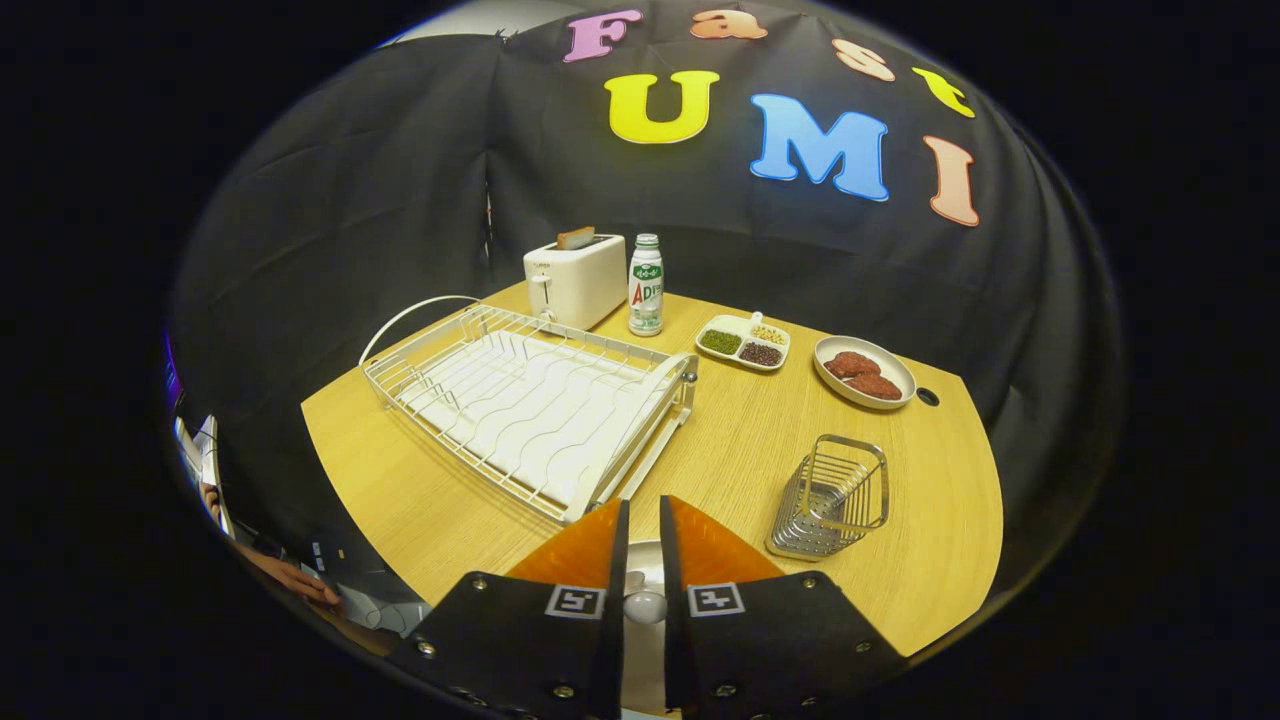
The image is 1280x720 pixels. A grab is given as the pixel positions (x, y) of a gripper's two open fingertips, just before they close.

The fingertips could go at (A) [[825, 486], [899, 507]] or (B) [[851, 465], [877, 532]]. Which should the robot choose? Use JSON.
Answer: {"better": "A", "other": "finger_hits_object"}

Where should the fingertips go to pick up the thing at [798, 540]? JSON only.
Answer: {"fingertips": [[794, 469], [876, 481]]}

